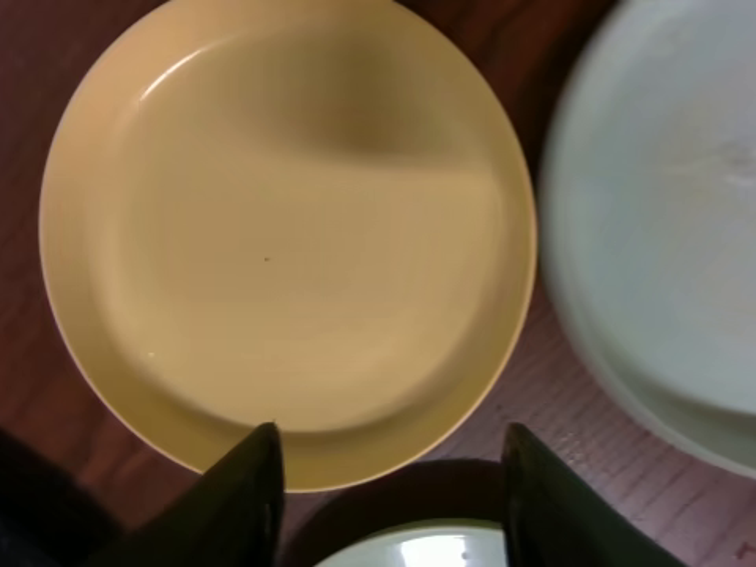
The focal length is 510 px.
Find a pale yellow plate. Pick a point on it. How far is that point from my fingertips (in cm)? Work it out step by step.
Where the fingertips would meet: at (384, 469), depth ≈ 9.5 cm
Pale yellow plate: at (287, 202), depth ≈ 19.2 cm
Ahead = object depth - fingertip depth = 19.2 - 9.5 = 9.7 cm
Right of the fingertips ≈ -3.7 cm
Down from the fingertips ≈ -6.4 cm
Total distance = sqrt(ahead^2 + right^2 + down^2) = sqrt(9.7^2 + (-3.7)^2 + (-6.4)^2) = 12.2 cm
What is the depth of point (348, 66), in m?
0.187
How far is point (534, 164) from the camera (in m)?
0.184
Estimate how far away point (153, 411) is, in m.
0.207
